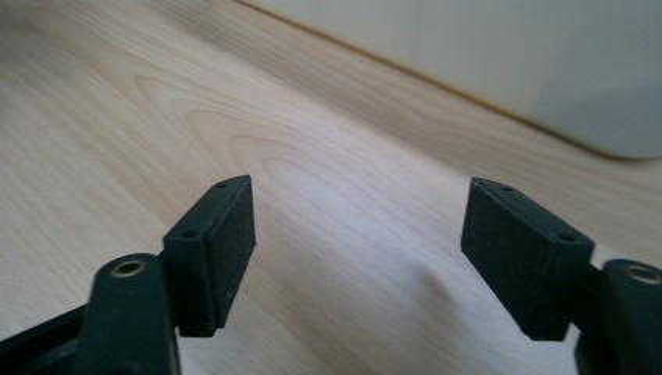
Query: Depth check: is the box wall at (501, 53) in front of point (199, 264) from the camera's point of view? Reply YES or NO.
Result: NO.
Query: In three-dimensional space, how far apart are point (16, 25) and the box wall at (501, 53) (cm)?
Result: 28.6 centimeters.
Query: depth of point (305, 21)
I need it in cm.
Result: 19.1 centimeters.
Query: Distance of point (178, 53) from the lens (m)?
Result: 0.193 meters.
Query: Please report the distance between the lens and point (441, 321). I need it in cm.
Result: 10.9 centimeters.
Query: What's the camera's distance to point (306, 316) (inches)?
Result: 4.4 inches.
